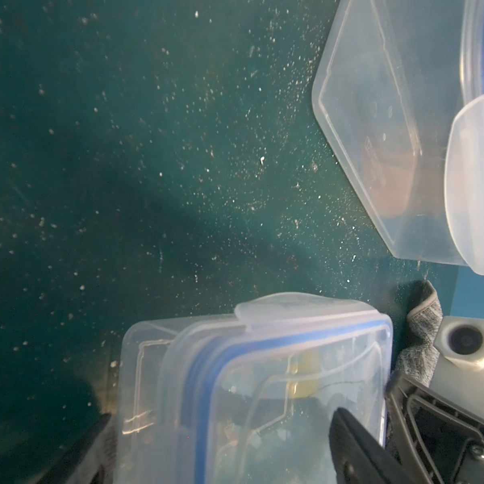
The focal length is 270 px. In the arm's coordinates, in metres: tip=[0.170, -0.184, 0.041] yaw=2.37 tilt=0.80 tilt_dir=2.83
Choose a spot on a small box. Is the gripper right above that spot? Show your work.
Small box: pixel (134, 360)
Where the gripper would land: (173, 378)
Gap right in the picture: about -0.017 m
Gap up in the picture: about 0.014 m
Picture right, in the arm's axes = (cos(yaw), sin(yaw)) = (cos(2.37), sin(2.37)) = (-0.717, 0.697)
Picture up, in the arm's axes = (-sin(yaw), cos(yaw)) = (-0.697, -0.717)
Move = gap right * picture right + gap up * picture up = -0.017 * (-0.717, 0.697) + 0.014 * (-0.697, -0.717) = (0.002, -0.022) m
Goal = tip + move = (0.170, -0.184) + (0.002, -0.022) = (0.172, -0.206) m
Distance to move = sqrt(0.002^2 + (-0.022)^2) = 0.022 m
Lined up (within 0.02 m)? 0.022 >= 0.02, so no
